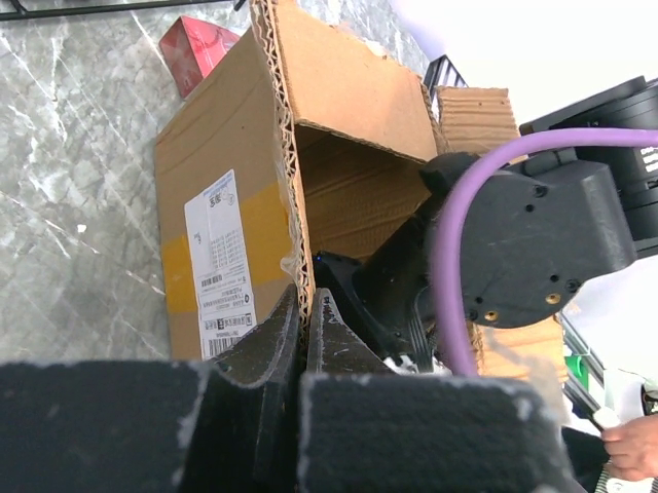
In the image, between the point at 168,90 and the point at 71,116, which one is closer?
the point at 71,116

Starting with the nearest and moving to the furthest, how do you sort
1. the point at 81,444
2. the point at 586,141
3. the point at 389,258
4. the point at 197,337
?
the point at 81,444 → the point at 586,141 → the point at 389,258 → the point at 197,337

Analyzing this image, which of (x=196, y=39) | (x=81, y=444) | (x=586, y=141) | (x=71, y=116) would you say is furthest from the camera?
(x=196, y=39)

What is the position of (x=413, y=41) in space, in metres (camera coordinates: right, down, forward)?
(0.148, -0.356, 0.685)

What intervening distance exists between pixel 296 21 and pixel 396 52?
1.630 feet

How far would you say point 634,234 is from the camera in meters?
0.185

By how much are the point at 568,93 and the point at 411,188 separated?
62.8 centimetres

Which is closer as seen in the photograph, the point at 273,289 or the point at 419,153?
the point at 273,289

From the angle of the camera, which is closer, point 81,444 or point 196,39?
point 81,444

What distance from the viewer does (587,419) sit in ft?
2.995

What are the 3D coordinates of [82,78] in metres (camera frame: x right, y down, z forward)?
(-0.189, -0.132, 0.307)

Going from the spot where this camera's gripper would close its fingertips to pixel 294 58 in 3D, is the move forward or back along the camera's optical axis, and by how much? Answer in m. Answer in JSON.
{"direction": "forward", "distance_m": 0.043}

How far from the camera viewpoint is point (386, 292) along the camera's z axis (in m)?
0.228

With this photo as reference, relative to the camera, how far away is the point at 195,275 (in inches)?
10.50

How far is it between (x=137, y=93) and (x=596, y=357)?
1.128 m

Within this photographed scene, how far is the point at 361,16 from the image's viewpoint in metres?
0.589

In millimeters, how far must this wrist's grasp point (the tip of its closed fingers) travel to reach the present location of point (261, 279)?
63

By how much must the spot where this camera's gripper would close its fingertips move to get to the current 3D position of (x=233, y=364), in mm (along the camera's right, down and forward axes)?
(-12, 5, -70)

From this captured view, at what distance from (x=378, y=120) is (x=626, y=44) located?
662 millimetres

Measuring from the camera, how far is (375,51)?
248 millimetres

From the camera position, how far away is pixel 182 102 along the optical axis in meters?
0.362

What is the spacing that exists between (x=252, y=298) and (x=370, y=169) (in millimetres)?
156

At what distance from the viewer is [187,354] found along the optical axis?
27.6 cm

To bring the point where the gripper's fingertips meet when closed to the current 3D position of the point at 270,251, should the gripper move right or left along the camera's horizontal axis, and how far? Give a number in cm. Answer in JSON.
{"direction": "left", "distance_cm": 2.2}

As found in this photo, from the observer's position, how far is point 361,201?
0.328 meters

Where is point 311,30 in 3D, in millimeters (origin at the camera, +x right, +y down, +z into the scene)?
(-9, -113, 206)

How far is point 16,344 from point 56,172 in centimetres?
12.0
